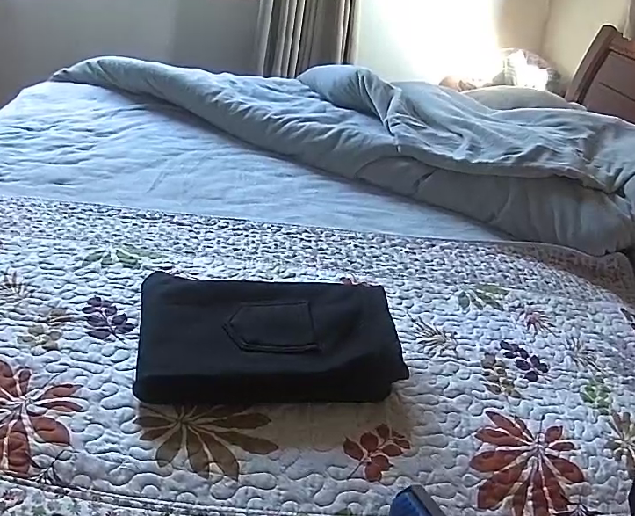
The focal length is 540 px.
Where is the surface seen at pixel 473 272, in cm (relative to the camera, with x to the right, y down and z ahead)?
(29.9, 2.1, 99.5)

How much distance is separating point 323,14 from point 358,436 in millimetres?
1875

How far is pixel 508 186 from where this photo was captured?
116.5 cm

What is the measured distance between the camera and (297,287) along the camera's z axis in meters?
0.725

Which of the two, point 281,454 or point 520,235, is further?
point 520,235

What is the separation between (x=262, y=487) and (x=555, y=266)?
2.789 ft

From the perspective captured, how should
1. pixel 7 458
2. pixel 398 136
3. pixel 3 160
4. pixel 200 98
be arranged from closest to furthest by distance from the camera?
pixel 7 458, pixel 3 160, pixel 398 136, pixel 200 98

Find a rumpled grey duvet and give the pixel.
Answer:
(480, 152)

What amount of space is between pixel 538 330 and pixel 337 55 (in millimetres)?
1583

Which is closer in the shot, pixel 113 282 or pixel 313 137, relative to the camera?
pixel 113 282

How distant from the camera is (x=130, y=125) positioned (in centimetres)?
139.9

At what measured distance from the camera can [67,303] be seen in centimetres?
66.4

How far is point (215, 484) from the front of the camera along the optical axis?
1.584 ft

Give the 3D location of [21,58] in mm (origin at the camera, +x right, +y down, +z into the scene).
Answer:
(-1235, -940, 2021)

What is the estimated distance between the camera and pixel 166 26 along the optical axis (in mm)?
2109

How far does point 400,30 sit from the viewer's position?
220.2 centimetres

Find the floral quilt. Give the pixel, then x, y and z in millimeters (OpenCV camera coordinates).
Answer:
(13, 485), at (-278, 212, 412)

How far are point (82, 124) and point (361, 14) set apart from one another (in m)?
1.325

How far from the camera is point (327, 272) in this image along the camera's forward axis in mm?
904
